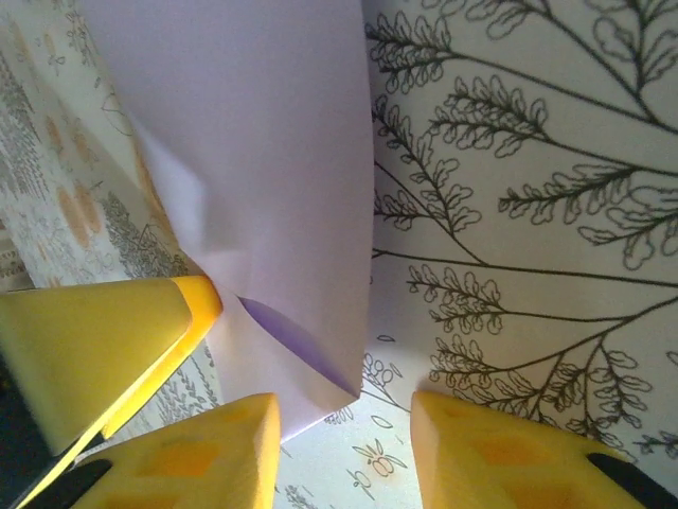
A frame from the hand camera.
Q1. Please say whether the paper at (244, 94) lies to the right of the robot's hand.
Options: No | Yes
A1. No

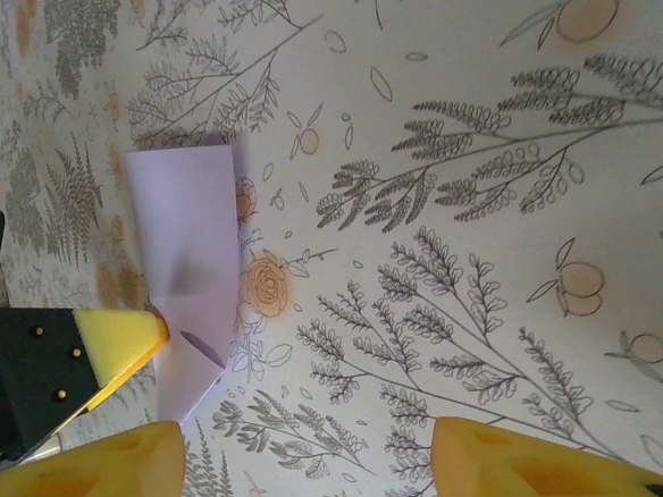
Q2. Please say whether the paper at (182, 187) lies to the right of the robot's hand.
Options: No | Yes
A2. No

